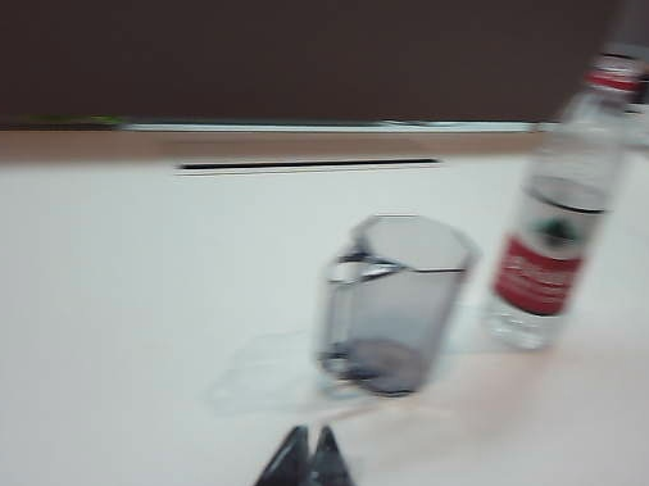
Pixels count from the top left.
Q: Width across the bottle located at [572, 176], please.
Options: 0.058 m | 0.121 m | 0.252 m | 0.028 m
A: 0.058 m
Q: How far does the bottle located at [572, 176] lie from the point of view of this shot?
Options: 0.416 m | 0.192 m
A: 0.416 m
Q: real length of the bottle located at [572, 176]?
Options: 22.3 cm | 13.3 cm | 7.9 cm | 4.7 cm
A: 22.3 cm
